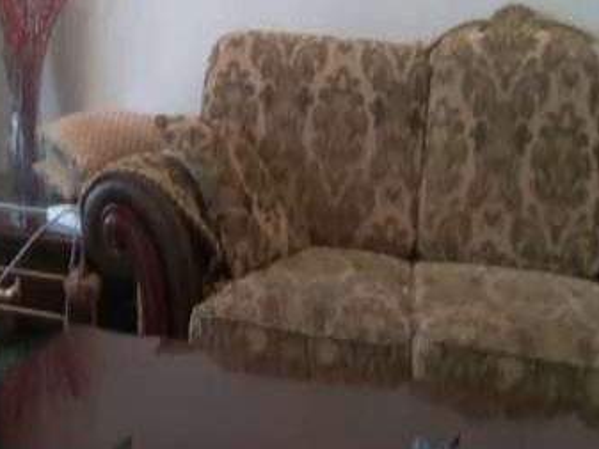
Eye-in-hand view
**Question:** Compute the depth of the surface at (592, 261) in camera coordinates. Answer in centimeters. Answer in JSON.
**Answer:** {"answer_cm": 176.7}

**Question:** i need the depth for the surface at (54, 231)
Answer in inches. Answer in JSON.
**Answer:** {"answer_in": 62.4}

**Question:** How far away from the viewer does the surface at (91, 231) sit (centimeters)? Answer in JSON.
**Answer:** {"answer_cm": 144.6}

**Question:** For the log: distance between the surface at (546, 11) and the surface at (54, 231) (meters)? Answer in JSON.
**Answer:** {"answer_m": 1.684}

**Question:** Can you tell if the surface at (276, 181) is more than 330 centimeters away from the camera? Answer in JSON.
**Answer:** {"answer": false}

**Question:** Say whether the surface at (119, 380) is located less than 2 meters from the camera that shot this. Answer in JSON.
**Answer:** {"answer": true}

